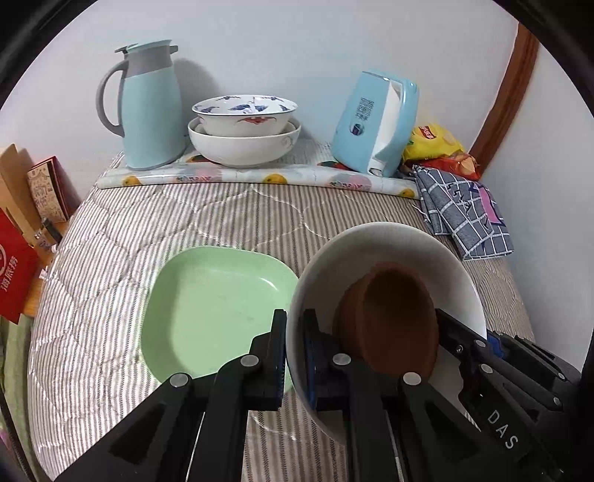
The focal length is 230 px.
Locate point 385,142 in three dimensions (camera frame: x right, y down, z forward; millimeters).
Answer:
(153, -192, 321)

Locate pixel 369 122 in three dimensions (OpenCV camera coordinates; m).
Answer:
(0.131, -0.234, 0.330)

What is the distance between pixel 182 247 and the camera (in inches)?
10.27

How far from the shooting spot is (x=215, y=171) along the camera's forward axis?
1.069ft

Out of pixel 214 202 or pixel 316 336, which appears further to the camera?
pixel 214 202

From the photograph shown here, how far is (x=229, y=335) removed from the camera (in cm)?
20.0

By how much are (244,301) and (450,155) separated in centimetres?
53.1

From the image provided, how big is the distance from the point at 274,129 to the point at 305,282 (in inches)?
11.85

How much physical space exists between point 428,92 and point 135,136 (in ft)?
2.120

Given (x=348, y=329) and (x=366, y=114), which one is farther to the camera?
(x=366, y=114)

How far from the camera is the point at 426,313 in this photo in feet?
0.391

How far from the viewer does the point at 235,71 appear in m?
0.331

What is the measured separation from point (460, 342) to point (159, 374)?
0.702 ft

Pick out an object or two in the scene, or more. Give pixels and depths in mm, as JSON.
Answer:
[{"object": "pale green square plate", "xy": [208, 312], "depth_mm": 207}, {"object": "brown dish", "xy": [394, 315], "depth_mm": 124}, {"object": "round white ceramic bowl", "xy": [386, 255], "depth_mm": 134}]

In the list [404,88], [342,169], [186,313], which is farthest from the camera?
[342,169]

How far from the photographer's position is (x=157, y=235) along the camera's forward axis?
265 mm

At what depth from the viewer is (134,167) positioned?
323mm

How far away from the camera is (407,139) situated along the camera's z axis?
0.285 meters
